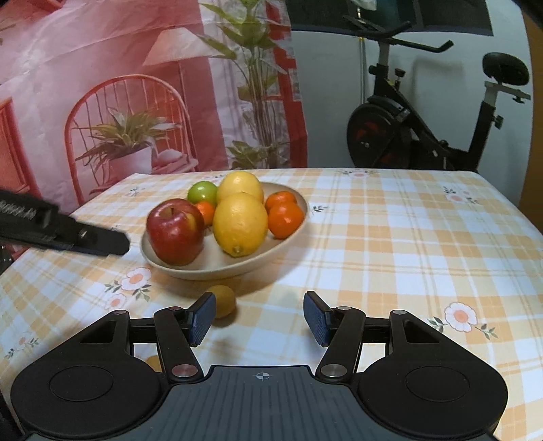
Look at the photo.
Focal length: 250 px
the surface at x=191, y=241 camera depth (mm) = 226
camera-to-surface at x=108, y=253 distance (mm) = 146
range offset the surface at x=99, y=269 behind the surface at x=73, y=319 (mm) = 74
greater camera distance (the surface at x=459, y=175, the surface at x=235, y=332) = surface at x=459, y=175
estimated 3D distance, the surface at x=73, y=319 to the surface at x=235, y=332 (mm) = 181
